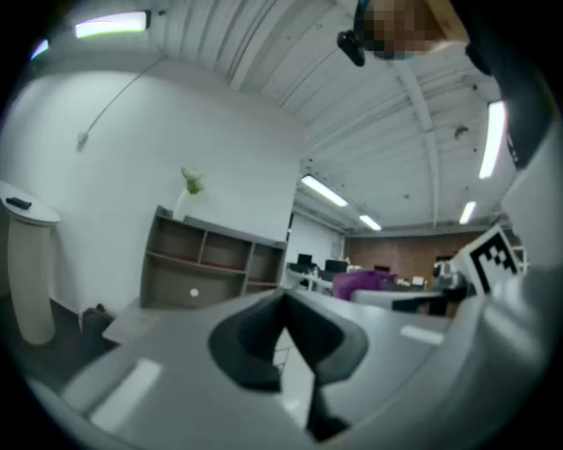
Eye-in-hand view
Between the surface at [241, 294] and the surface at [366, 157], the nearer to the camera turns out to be the surface at [241, 294].
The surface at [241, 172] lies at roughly 1.0 m from the camera.
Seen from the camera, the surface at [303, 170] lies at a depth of 2.5 m.
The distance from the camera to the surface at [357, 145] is 1.6 m.
